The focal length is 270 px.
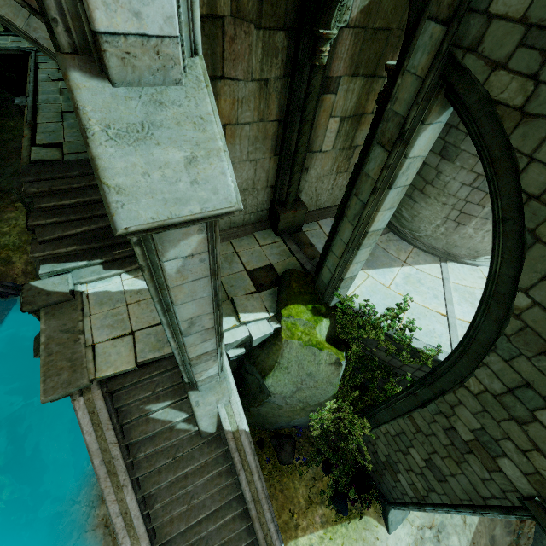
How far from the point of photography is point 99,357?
233 inches

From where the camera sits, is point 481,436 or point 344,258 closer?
point 481,436

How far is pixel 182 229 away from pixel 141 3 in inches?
59.4

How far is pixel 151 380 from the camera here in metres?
6.27

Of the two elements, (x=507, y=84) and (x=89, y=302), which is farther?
(x=89, y=302)

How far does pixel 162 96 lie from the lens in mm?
1896

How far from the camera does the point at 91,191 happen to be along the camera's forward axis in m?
7.93

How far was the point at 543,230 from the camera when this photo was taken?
2.96m

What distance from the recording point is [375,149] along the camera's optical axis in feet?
14.9

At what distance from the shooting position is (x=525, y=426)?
12.1 feet

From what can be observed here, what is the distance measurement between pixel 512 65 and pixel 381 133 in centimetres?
171

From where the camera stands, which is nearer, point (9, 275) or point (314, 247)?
point (314, 247)

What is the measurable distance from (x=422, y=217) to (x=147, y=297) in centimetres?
896

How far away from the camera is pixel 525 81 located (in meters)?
2.77

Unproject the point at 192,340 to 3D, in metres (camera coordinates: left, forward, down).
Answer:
(1.25, 4.25, 1.05)

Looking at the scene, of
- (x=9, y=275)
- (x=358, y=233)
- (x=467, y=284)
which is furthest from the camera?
(x=9, y=275)

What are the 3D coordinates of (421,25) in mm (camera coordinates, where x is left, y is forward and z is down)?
(-1851, 3395, -3082)

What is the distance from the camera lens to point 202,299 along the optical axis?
3.56 metres

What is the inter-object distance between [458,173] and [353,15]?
4.95m

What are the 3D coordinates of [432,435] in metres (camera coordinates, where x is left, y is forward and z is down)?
(-3.09, 5.27, 3.14)

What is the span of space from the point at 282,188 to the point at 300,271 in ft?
8.33

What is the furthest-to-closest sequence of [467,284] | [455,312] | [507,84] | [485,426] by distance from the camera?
[467,284] → [455,312] → [485,426] → [507,84]

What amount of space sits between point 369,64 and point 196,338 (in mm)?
7550
